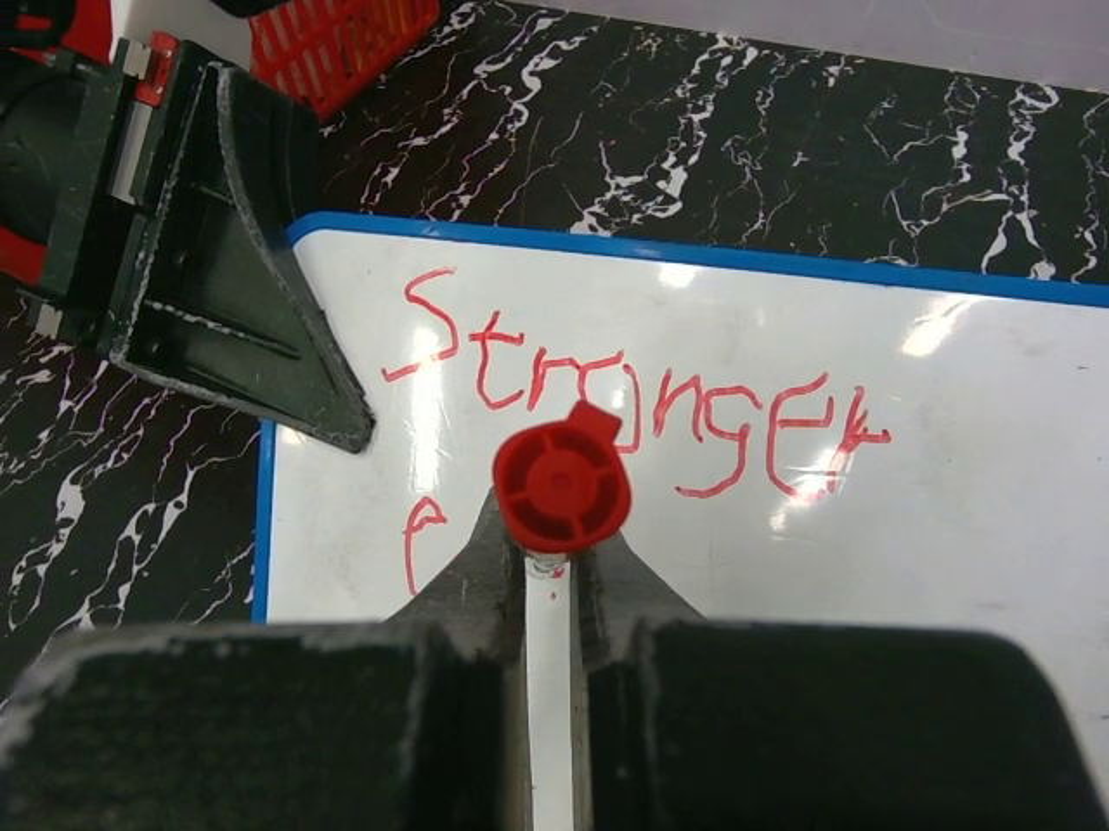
1. Is the whiteboard @ (860, 442) closer to the image's left edge than to its right edge?
no
2. If the whiteboard @ (860, 442) were shoved to the left across the picture, would it head toward the middle or the edge?
the middle
